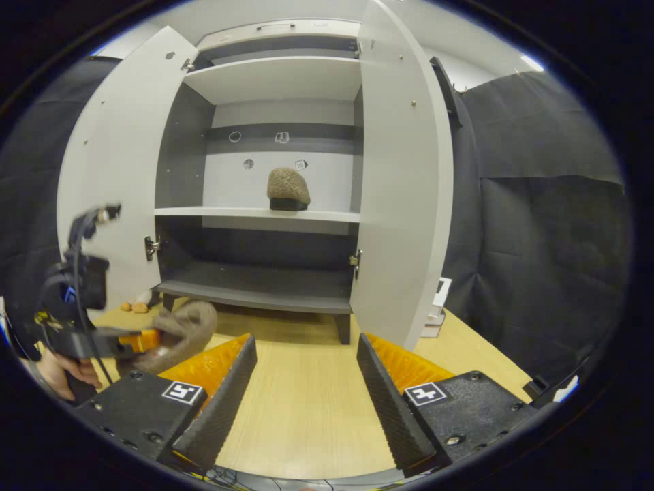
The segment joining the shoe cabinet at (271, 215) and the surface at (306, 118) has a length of 18 inches.
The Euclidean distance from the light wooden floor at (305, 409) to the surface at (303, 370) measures 4 inches.
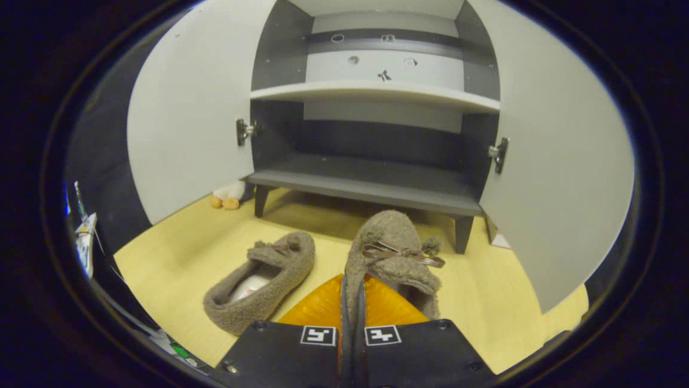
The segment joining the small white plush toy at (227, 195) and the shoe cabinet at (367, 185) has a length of 15 inches.
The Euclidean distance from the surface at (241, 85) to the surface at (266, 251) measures 14 inches.
